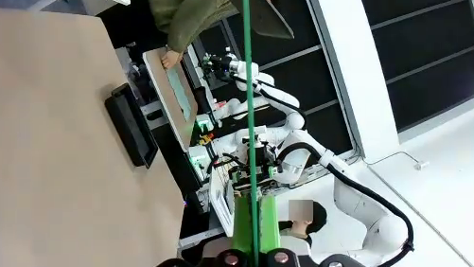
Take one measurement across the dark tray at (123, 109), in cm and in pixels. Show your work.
Real size ~ 18.8 cm
Opposite edges: (114, 89), (150, 166)
Apparent size = sqrt((150 - 114)**2 + (166 - 89)**2) = 85 px
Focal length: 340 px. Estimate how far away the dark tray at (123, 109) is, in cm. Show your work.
Depth = focal length * real size / apparent size = 340 * 18.8 / 85 = 75.2 cm
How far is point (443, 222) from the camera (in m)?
3.32
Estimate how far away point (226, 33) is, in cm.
446.2
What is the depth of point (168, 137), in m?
2.05
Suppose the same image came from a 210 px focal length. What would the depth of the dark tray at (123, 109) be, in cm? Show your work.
Depth = focal length * real size / apparent size = 210 * 18.8 / 85 = 46.4 cm
